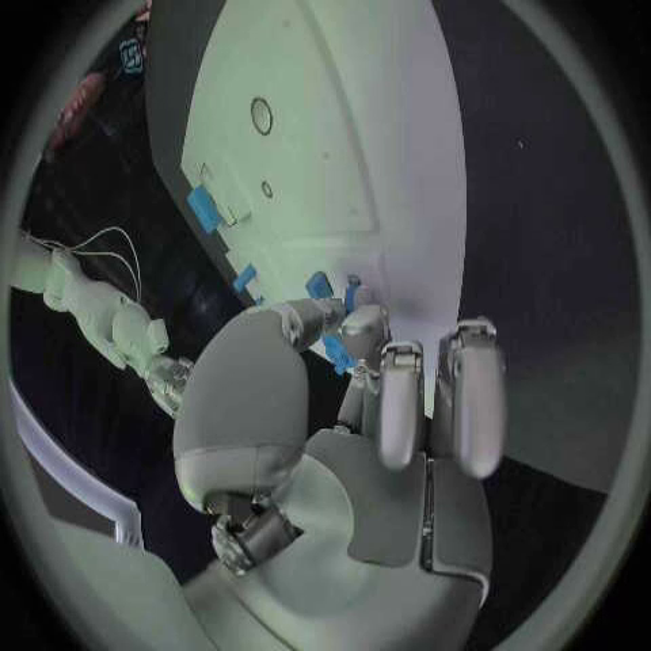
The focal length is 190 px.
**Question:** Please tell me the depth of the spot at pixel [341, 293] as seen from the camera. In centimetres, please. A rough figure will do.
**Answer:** The depth is 16 cm.

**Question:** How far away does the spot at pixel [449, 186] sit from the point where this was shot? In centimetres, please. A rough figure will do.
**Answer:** Close to 6 cm.

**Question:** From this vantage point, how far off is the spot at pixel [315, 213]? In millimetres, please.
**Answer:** Around 119 mm.

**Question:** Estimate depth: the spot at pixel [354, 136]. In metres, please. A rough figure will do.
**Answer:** 0.07 m or so.

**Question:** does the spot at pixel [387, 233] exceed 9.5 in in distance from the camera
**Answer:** no

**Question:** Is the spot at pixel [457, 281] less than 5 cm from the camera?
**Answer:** no

